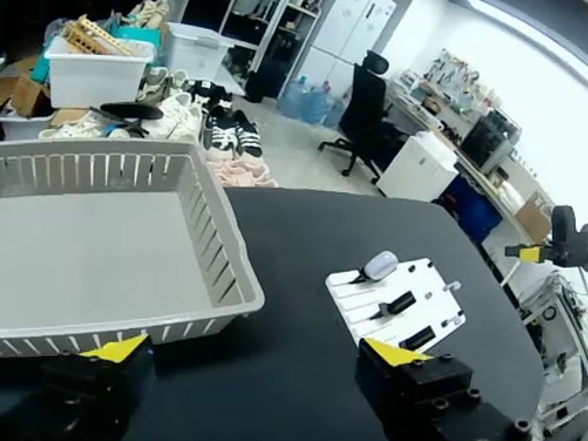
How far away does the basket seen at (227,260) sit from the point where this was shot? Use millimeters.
Maybe 275 mm.

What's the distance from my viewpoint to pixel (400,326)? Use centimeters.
It's about 38.8 cm away.

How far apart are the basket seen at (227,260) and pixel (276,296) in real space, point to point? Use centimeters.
Roughly 9.7 cm in a straight line.

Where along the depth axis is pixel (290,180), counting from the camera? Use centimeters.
Around 211.2 cm.

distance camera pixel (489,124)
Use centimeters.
It's roughly 226.4 cm from the lens.

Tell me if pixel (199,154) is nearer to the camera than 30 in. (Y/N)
Y

